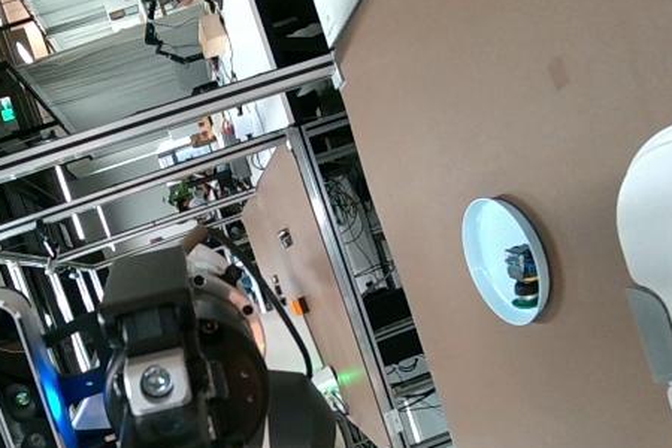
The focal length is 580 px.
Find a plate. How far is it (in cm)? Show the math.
Pixel: (496, 226)
Edges: (486, 199), (527, 323)
Size in pixels = sqrt((527 - 486)^2 + (323 - 199)^2) = 131 px
Real size ≈ 17.8 cm
Depth = focal length * real size / size in pixels = 580 * 17.8 / 131 = 78.8 cm
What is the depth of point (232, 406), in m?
0.255
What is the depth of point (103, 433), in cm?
28.2
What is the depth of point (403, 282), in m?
1.281
